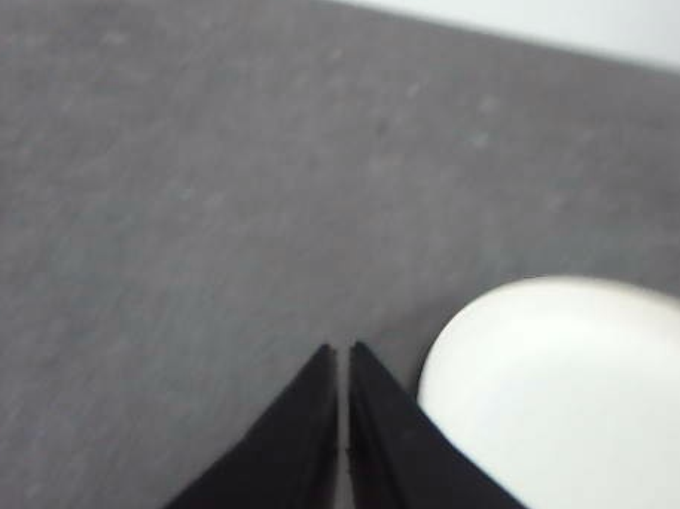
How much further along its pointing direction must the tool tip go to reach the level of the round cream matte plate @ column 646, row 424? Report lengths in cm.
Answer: 14.4
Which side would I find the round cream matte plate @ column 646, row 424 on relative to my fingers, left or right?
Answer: right
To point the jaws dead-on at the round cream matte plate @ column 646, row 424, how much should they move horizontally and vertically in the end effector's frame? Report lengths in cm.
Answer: right 13.3; down 12.8
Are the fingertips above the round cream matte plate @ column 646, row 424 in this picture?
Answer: yes
